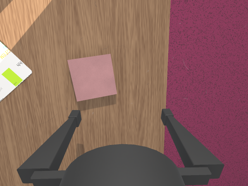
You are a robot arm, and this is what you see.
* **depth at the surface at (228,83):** 9.8 in.
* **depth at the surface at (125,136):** 9.1 in.
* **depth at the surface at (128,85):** 8.4 in.
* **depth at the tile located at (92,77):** 7.6 in.
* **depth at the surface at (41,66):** 7.3 in.
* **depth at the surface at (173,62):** 8.7 in.
